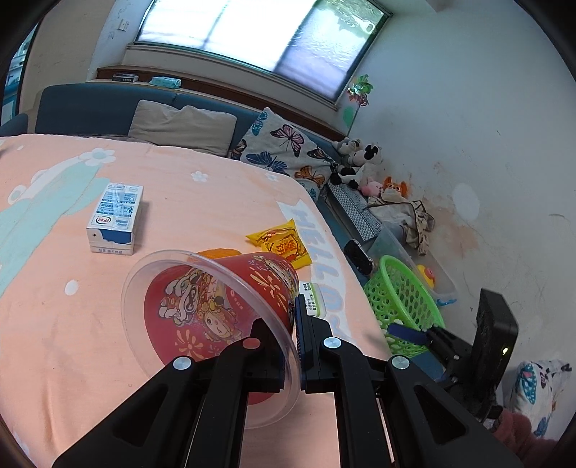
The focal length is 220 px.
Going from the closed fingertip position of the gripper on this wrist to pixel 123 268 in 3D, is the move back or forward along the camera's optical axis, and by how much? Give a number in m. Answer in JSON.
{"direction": "forward", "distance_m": 0.086}

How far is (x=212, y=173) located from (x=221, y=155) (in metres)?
0.740

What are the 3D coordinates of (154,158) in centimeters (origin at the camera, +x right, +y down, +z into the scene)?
(-30.5, -19.9, 41.5)

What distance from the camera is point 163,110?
86.8cm

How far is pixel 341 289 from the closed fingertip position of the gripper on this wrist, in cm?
27.1

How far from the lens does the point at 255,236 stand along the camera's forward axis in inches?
13.51

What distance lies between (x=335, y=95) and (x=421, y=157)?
1.248m

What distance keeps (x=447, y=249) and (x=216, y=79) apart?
2.033 m

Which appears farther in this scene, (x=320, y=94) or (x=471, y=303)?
(x=320, y=94)

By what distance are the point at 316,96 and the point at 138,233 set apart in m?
2.067

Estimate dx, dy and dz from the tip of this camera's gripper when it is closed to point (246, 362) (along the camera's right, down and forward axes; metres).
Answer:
(-0.014, 0.007, -0.061)

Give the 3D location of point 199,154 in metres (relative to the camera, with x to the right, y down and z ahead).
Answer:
(-0.229, -0.233, 0.511)

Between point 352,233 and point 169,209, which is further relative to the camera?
point 352,233

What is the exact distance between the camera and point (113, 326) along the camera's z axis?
16.4 cm

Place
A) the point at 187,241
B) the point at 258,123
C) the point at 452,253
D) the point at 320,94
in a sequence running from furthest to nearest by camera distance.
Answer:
the point at 320,94 → the point at 258,123 → the point at 452,253 → the point at 187,241

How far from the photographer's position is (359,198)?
1256 millimetres

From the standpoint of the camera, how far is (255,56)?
1.394m

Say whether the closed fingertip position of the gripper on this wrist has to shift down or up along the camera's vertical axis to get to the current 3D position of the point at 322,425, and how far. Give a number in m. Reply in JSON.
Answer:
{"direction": "down", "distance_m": 0.167}

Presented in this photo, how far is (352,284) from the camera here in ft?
1.319

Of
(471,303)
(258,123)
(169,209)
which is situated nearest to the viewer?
(169,209)

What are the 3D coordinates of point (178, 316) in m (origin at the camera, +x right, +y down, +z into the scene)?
(-0.066, 0.044, 0.118)

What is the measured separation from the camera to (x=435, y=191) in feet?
3.249

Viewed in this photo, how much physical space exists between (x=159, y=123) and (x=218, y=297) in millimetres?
1164

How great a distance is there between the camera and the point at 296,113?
1.424m

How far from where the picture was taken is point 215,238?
0.332 metres

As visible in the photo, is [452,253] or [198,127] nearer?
[452,253]

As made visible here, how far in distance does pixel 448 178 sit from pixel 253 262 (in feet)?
4.077
